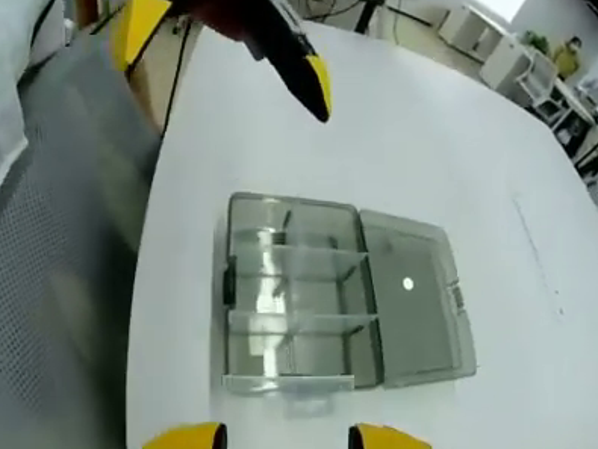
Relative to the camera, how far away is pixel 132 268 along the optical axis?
28.4 centimetres

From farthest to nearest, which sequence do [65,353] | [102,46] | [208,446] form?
[102,46], [65,353], [208,446]

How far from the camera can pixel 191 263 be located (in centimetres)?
27.6

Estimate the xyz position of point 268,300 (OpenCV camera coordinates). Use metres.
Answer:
(-0.027, 0.066, 0.275)

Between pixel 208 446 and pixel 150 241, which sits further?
pixel 150 241

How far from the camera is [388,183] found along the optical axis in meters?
0.404

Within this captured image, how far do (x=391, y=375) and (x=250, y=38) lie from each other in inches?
11.33

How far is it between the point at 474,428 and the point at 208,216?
0.357 meters

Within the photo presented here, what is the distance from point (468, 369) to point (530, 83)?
143.24 inches

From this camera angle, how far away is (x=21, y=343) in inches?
5.46

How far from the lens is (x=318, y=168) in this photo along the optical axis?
0.383 meters

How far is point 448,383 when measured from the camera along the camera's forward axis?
27.4cm

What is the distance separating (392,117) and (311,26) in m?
0.363

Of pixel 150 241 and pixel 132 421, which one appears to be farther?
pixel 150 241

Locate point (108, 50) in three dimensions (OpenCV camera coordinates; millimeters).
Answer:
(-180, -182, 241)

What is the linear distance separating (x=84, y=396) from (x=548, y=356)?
1.830 ft

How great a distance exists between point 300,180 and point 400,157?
173 mm

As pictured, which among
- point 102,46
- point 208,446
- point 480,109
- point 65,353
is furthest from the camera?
point 480,109

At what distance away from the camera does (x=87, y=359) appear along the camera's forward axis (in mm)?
195

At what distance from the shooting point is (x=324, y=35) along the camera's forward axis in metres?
0.651

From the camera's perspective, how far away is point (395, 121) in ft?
1.641

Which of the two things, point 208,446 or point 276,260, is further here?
point 276,260

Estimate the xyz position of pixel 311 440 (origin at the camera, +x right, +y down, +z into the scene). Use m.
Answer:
(0.011, 0.173, 0.215)
